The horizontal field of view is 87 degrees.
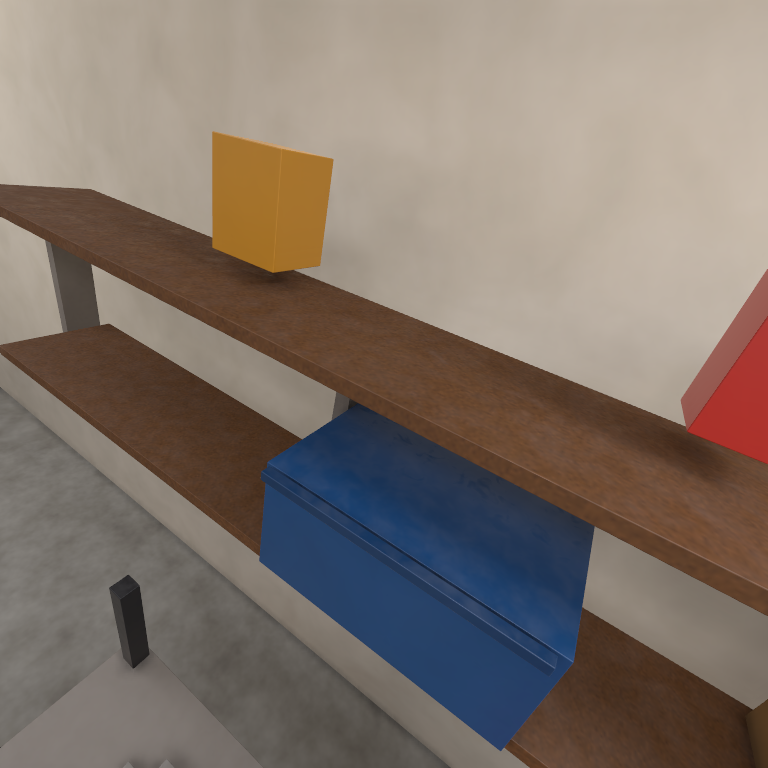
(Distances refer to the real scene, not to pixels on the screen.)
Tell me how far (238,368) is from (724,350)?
1586mm

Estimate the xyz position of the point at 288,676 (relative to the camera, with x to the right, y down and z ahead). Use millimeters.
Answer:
(-480, 1470, 2024)

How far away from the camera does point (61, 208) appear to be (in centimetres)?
108.7

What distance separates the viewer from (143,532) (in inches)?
99.98

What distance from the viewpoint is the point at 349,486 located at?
71.8cm

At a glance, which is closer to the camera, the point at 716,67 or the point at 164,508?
the point at 716,67

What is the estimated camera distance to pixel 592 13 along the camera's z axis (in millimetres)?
784

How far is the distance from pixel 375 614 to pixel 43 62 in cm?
248.4

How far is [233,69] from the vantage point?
4.071 feet

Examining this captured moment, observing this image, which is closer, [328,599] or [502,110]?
[328,599]

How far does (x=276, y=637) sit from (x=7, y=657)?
1205mm

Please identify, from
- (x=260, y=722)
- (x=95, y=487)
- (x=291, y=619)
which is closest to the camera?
(x=260, y=722)

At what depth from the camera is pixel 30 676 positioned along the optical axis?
1819mm

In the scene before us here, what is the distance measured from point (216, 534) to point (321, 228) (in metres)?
2.007

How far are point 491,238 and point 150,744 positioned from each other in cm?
157.0

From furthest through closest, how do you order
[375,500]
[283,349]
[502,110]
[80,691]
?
[80,691] > [502,110] > [375,500] > [283,349]

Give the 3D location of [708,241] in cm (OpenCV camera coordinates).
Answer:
(64.9, -28.5, 80.6)

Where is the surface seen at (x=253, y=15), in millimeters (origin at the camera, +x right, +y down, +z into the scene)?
(-372, -1050, 1149)

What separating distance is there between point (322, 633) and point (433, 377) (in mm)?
1912

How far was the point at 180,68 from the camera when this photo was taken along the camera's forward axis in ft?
4.412

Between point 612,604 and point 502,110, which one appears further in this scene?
point 612,604

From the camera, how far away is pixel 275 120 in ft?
4.015

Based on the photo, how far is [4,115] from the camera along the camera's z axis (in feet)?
6.577
